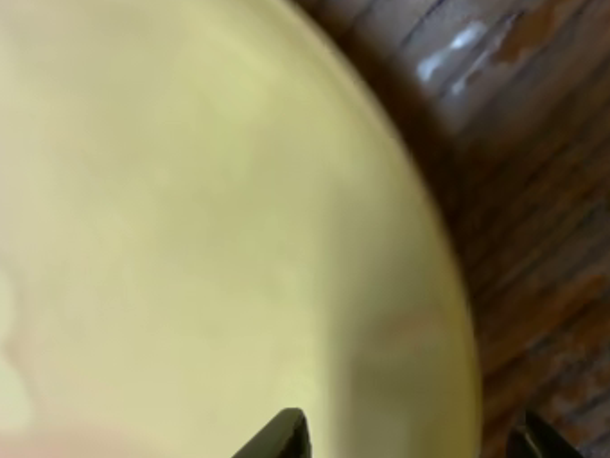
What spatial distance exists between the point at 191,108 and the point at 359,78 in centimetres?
3.6

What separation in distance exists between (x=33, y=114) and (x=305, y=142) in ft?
0.21

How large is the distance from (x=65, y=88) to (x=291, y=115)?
0.05 metres

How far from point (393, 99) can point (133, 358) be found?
0.09 meters

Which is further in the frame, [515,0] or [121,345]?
[121,345]

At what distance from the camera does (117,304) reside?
0.15 metres

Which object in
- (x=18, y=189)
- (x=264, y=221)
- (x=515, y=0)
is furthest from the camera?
(x=18, y=189)

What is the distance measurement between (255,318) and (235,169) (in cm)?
3.3

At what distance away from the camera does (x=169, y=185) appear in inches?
5.24

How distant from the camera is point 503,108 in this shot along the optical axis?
0.363ft

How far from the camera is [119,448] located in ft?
0.52

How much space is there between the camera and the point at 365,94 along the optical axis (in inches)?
4.48

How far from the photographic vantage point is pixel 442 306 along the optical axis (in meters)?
0.12

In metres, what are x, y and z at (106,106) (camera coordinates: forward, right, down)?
(0.133, -0.041, -0.026)

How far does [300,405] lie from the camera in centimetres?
13.5

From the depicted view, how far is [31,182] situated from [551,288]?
0.392 feet

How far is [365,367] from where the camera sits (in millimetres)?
127

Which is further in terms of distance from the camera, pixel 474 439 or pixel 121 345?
pixel 121 345

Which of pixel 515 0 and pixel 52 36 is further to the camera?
pixel 52 36

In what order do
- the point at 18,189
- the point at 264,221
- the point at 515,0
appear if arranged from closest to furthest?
1. the point at 515,0
2. the point at 264,221
3. the point at 18,189

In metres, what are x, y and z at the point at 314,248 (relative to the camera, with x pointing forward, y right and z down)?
(0.124, 0.003, 0.004)

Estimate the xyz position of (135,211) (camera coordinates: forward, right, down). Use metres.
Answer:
(0.138, -0.037, -0.004)

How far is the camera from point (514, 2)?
0.11 meters
